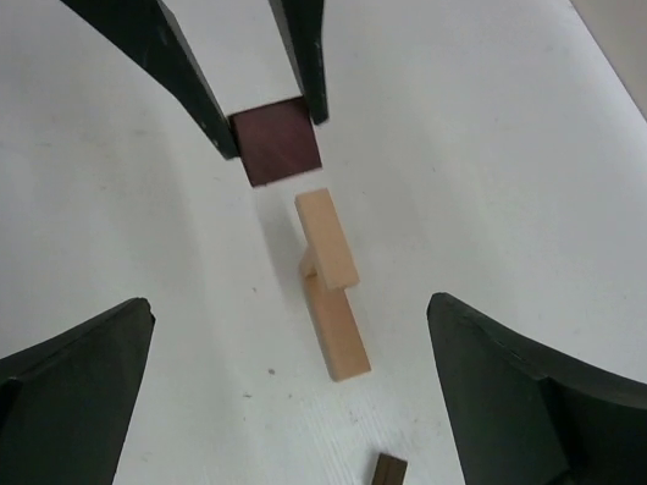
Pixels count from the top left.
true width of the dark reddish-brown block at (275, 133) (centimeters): 3
